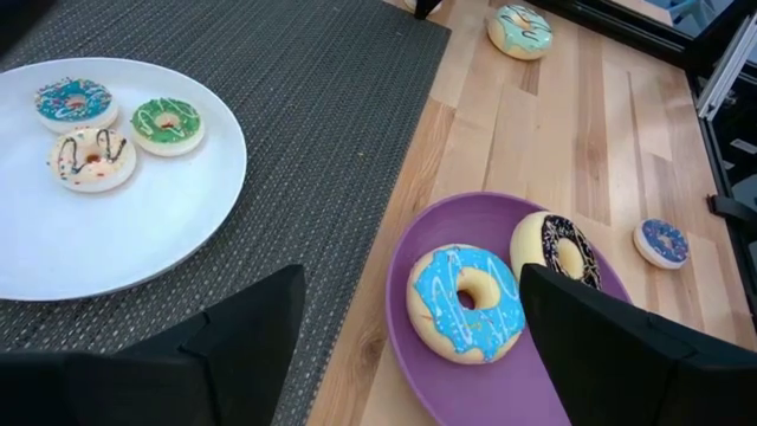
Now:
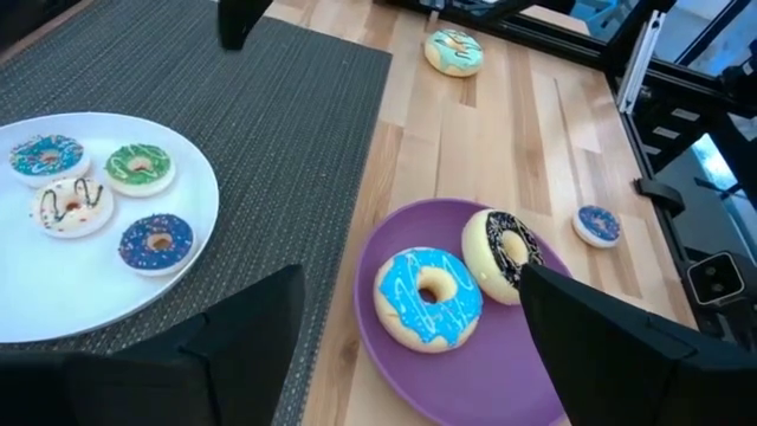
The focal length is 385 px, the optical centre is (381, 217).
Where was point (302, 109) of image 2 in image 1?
[346, 78]
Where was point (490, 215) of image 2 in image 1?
[546, 219]
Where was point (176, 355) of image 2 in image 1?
on the gripper
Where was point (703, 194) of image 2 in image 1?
out of view
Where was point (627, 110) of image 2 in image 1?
[708, 116]
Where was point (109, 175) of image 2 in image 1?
[134, 129]
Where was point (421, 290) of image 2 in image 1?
[460, 293]
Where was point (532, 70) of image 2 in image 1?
[604, 60]
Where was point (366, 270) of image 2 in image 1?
[401, 263]
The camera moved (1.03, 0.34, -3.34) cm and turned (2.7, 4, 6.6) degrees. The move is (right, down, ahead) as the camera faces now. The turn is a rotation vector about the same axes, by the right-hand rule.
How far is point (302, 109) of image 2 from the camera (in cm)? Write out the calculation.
Match in image 1: (346, 78)
Lens distortion: small
Without the rotation = (346, 78) rotated by (-2.7, -4, -6.6) degrees = (305, 103)
Shift in y = 103 - 109 = -6 px, too small to triangulate
Depth ≈ 41.6 cm
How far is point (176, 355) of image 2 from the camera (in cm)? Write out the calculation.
Match in image 1: it moves with the camera, so can't triangulate
Depth ≈ 5.9 cm
